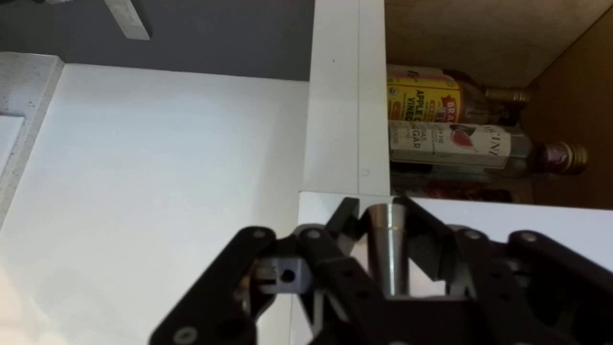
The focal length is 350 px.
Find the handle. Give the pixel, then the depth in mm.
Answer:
(389, 259), 133 mm

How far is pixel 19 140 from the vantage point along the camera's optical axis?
51.0 centimetres

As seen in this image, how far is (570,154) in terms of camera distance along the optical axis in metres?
0.32

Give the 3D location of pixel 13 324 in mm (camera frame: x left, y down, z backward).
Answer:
(364, 186, -433)

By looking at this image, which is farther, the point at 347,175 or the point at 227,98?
the point at 227,98

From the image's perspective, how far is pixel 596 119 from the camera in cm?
39.9

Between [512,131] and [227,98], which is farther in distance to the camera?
[227,98]

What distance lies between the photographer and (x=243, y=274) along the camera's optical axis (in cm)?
10.0

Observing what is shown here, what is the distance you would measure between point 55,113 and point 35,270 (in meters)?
0.24

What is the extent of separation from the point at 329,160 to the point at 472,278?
0.386 feet

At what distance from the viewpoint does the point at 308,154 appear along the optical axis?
20.4 cm

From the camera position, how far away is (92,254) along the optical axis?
468 mm

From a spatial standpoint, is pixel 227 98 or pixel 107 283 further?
pixel 227 98

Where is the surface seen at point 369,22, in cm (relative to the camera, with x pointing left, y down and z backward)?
(-4.2, -10.5, -24.3)

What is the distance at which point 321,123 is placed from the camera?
0.21 metres

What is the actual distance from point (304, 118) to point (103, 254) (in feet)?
1.12

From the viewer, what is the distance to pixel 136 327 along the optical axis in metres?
0.44

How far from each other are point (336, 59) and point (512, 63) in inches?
14.83
